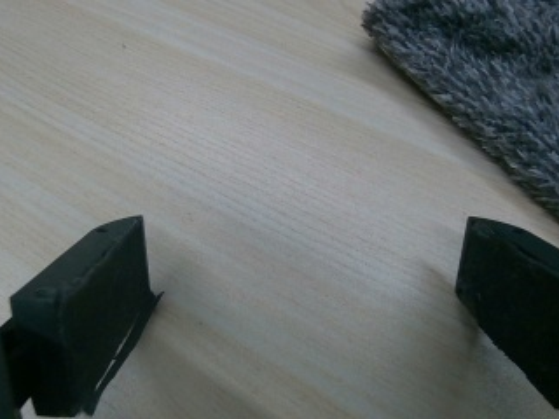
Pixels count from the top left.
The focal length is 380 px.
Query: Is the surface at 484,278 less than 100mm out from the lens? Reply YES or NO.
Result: YES
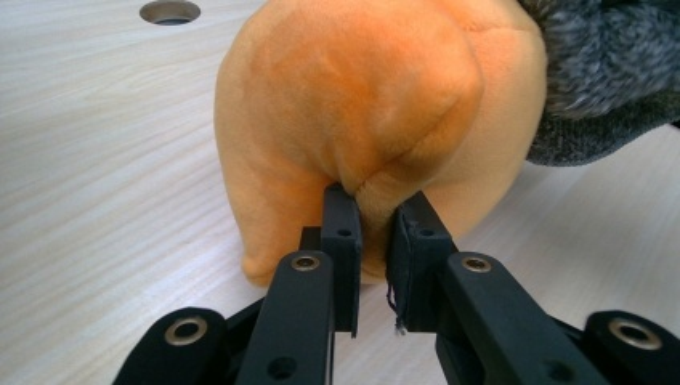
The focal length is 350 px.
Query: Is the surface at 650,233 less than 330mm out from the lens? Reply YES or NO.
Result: YES
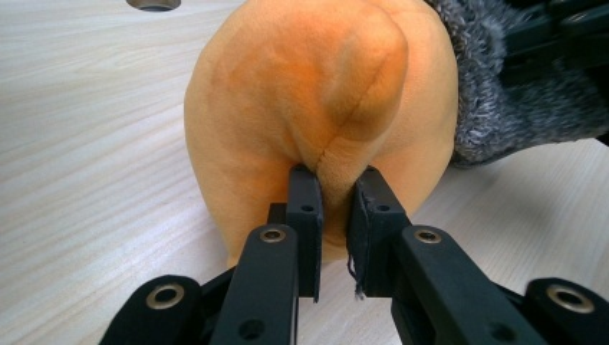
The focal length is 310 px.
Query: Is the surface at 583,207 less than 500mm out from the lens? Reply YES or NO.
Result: YES
